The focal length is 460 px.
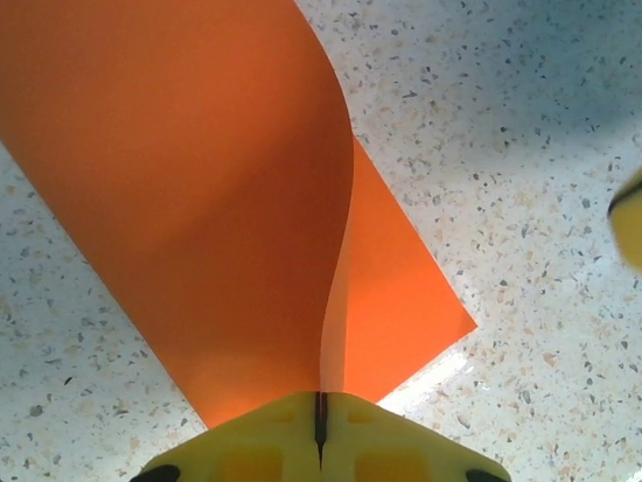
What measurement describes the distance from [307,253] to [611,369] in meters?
0.129

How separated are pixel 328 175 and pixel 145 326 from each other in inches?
3.05

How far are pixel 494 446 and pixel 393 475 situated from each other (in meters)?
0.116

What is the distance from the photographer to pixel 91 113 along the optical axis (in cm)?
14.1

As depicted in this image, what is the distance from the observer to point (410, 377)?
0.524ft

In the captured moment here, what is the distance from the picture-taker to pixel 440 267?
163 millimetres

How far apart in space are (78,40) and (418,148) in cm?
11.6

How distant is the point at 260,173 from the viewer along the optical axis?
0.496 ft

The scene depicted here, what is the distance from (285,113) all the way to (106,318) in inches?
3.44

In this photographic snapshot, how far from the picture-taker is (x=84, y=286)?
0.139m

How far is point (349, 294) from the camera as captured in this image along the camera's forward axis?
157 mm

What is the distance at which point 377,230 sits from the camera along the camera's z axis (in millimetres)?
159

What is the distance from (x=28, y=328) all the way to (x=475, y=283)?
5.86 inches

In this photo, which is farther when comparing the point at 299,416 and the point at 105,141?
the point at 105,141

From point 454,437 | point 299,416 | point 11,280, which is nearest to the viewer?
point 299,416

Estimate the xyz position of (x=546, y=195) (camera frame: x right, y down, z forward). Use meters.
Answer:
(0.085, -0.017, 0.172)

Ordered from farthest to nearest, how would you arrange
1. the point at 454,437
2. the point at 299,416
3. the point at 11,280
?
the point at 454,437, the point at 11,280, the point at 299,416

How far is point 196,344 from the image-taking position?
0.146 m

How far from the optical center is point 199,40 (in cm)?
14.8

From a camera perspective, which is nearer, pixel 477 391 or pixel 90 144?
pixel 90 144

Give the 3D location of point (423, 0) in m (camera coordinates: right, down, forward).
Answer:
(0.037, -0.086, 0.164)

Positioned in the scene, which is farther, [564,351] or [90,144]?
[564,351]

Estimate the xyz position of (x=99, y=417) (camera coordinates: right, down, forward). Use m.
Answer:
(-0.069, 0.055, 0.139)
